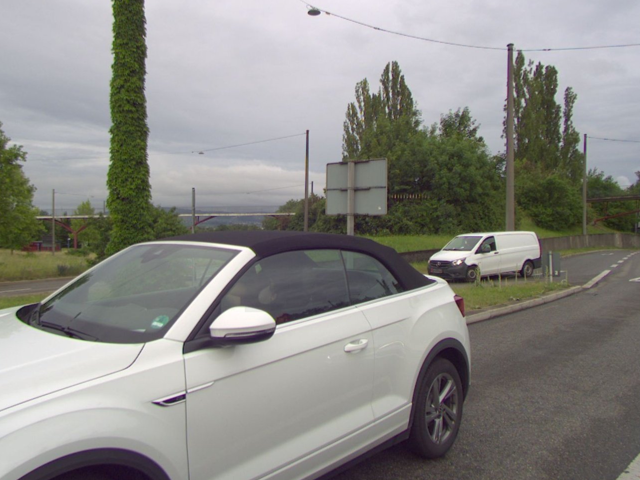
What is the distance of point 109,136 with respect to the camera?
44.6ft

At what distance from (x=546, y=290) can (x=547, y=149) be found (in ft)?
240

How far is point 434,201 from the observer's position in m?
34.0

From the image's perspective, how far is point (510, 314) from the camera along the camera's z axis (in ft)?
33.8

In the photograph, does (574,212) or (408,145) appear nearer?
(408,145)

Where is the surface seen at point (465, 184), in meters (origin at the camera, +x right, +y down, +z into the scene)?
(9.37, -3.49, 33.77)

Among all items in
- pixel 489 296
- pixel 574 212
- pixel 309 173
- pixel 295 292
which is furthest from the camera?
pixel 574 212

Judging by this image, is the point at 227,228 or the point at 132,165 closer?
the point at 227,228

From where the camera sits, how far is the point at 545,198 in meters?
49.1

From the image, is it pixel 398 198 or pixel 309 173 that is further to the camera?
pixel 309 173

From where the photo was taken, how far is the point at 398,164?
35.7m

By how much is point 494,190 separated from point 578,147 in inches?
1695

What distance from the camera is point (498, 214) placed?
34.1 metres

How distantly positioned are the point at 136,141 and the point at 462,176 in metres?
24.6

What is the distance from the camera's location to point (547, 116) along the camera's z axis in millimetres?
82056

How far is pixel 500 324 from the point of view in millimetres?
9049

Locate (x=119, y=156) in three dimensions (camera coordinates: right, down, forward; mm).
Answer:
(-5701, -2287, 13505)

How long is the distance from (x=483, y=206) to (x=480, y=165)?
2.66 m

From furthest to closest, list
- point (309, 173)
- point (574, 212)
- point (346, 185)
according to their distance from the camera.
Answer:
point (574, 212) → point (309, 173) → point (346, 185)

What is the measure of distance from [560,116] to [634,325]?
3232 inches

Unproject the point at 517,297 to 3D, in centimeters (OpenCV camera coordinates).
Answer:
(438, 125, 1184)

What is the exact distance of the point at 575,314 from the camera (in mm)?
10497

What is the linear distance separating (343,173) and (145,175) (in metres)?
5.79
